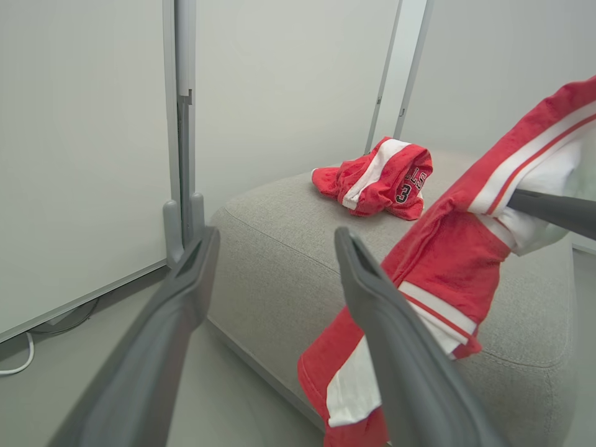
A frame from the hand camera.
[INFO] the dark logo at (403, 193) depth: 48 centimetres
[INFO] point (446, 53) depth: 119 centimetres
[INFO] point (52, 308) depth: 60 centimetres
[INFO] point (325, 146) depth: 121 centimetres
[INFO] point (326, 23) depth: 93 centimetres
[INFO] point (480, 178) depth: 21 centimetres
